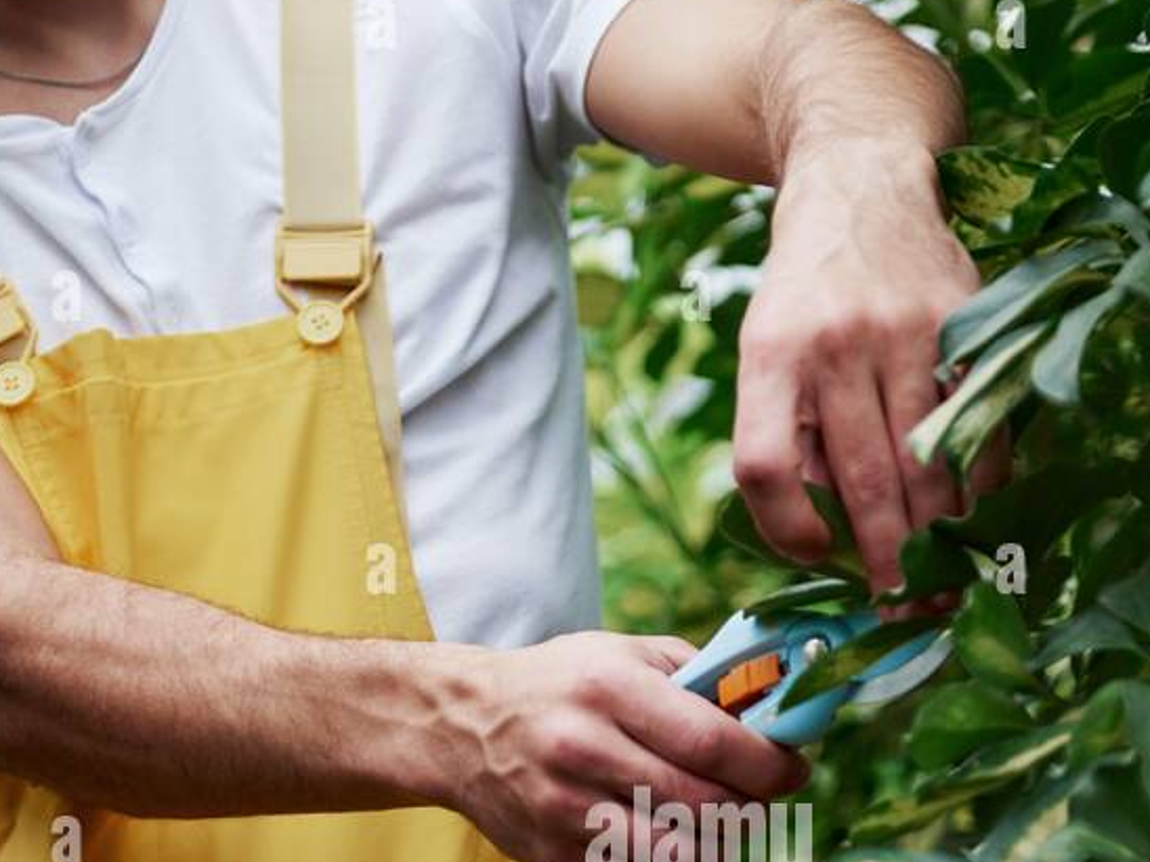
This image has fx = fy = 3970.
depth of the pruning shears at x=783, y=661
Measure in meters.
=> 1.835 m
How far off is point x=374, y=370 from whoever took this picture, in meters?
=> 2.149 m
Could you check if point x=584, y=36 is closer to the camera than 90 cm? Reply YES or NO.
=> NO
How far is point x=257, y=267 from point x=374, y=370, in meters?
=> 0.106 m
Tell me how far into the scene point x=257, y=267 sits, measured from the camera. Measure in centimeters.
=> 219.7 cm
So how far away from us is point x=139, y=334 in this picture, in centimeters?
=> 220.0 cm
